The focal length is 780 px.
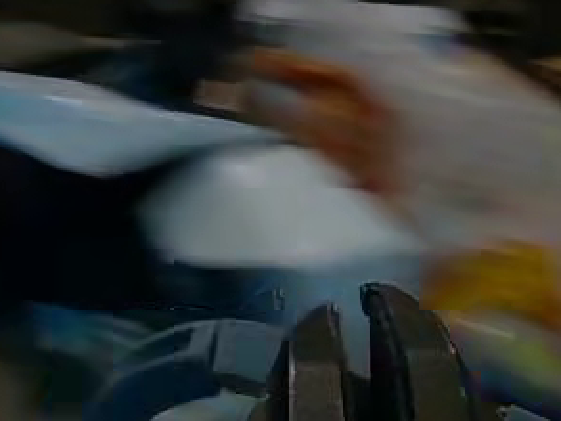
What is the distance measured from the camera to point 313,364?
8.7 centimetres

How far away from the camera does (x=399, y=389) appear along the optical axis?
8.2 cm

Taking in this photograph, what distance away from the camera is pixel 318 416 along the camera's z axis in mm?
80

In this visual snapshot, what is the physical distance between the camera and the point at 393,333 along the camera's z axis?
0.090 m

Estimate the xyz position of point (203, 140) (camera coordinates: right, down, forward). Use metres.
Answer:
(-0.025, -0.023, 0.256)

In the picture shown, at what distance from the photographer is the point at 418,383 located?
8.1cm

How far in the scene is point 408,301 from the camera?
101 mm

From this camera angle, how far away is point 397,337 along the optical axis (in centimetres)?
8.9

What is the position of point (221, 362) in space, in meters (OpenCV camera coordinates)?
(-0.008, 0.022, 0.112)

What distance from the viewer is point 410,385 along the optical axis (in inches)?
3.19

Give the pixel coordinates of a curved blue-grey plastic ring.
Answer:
[144, 420]
